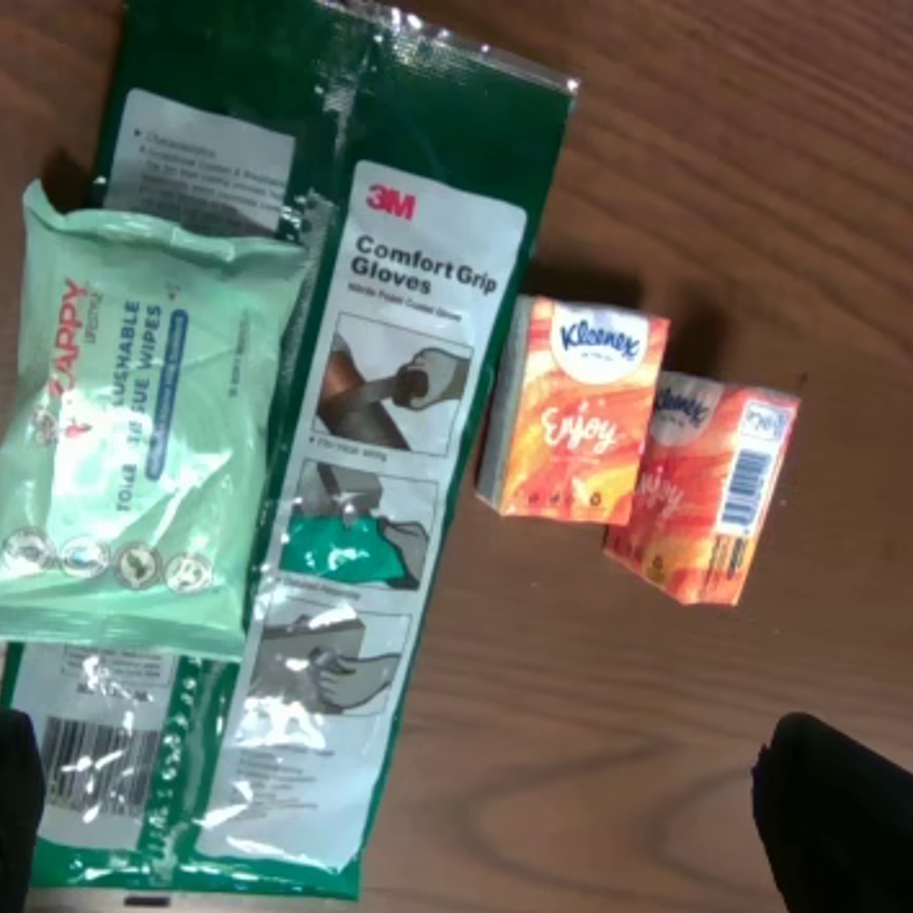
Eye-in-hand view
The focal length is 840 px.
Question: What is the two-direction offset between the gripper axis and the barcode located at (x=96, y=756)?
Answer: Left 9.7 centimeters / down 13.3 centimeters

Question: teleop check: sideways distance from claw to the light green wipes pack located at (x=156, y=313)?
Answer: Left 6.4 centimeters

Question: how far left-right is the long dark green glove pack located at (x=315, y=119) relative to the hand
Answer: Left 2.4 centimeters

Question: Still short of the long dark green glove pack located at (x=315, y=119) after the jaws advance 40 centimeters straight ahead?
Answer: Nope

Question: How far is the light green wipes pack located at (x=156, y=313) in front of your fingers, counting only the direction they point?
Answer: About 15.0 centimeters

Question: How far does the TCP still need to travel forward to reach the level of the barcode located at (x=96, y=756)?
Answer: About 13.1 centimeters

